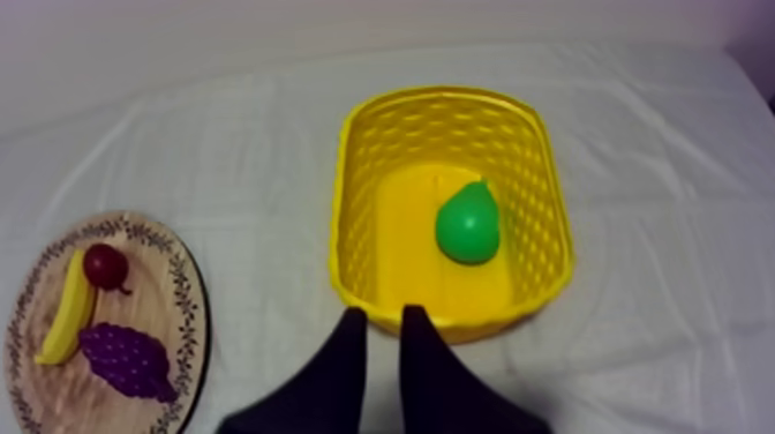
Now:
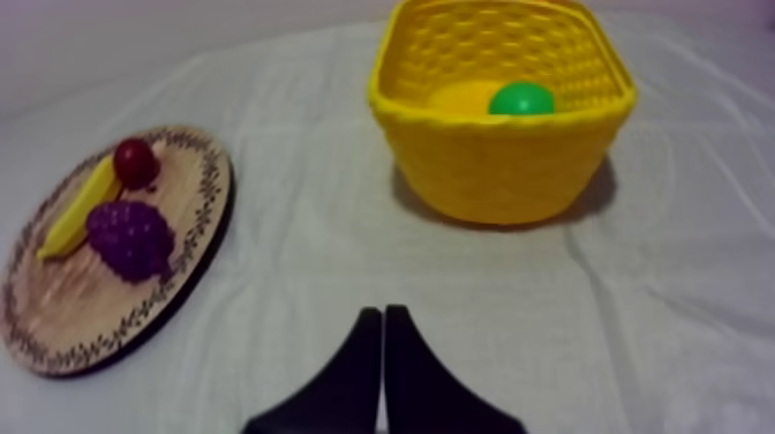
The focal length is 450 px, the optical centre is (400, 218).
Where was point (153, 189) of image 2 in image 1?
[129, 293]
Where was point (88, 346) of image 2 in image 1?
out of view
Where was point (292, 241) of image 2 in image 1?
[271, 358]
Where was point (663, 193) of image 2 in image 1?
[591, 292]
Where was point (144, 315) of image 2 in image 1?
[163, 432]
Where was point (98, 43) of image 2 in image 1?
[29, 90]
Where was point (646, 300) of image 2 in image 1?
[563, 402]
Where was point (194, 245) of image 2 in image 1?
[188, 366]
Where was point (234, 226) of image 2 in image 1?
[216, 342]
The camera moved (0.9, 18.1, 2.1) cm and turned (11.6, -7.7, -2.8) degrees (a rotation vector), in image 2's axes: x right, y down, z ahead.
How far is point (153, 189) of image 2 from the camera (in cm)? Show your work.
Match in image 1: (129, 293)
Lens distortion: too large to triangulate
Estimated depth ≈ 40.6 cm
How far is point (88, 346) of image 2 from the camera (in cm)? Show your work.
Match in image 1: out of view, so can't triangulate
Estimated depth ≈ 28.4 cm
